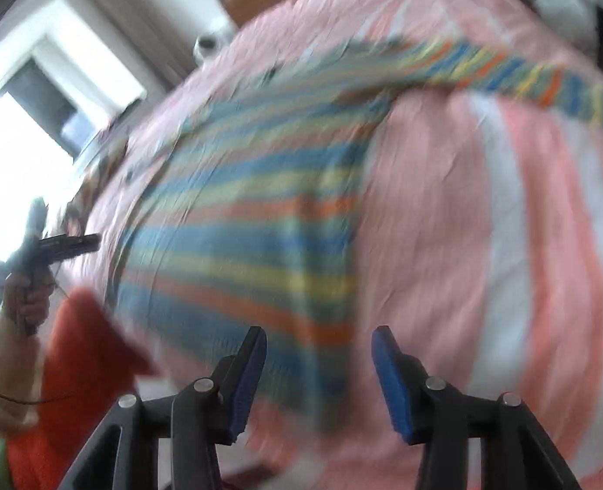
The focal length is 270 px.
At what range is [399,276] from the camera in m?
0.139

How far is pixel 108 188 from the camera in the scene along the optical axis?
2.116 feet

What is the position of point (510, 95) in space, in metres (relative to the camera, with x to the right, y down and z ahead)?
(0.193, -0.148, 0.164)

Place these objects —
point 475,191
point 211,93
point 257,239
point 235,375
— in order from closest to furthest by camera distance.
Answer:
1. point 235,375
2. point 475,191
3. point 257,239
4. point 211,93

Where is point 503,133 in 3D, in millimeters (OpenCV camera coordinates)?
(155, -90, 150)

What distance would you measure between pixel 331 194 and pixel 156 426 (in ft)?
0.569

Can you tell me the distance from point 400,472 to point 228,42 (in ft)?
8.725

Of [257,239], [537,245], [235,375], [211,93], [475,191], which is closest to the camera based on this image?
[235,375]

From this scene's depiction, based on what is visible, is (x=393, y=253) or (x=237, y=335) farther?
(x=237, y=335)

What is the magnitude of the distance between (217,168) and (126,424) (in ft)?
0.948

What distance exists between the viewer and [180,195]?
1.025 feet

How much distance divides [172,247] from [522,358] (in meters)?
0.301

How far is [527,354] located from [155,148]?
27.68 inches

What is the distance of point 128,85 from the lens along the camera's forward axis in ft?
6.064

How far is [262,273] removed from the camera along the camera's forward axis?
183mm

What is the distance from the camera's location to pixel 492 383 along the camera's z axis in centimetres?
8.8

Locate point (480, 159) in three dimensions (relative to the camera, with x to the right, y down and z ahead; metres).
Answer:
(0.124, -0.063, 0.150)

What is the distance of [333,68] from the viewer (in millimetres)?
332

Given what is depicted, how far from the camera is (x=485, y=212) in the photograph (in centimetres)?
13.2

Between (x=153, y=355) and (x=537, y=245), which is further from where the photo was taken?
(x=153, y=355)

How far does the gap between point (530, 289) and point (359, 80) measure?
11.33 inches

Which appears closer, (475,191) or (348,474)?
(348,474)

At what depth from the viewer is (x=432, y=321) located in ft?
0.390
